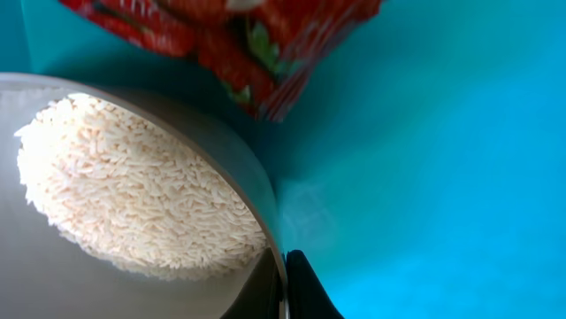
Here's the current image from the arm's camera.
The z-distance from the camera to point (47, 58) is 10.3 centimetres.
Point (78, 204) sits 10.9 centimetres from the camera.
The z-distance from the camera to point (23, 225) is 10.9 centimetres.
The picture puts point (222, 283) at a depth of 12.5 centimetres.
The range from the camera to point (508, 193) is 11.2 centimetres.
Seen from the camera, point (150, 291) lies at a depth of 12.5 centimetres.
The camera is separated from point (120, 297) by 12.2 centimetres.
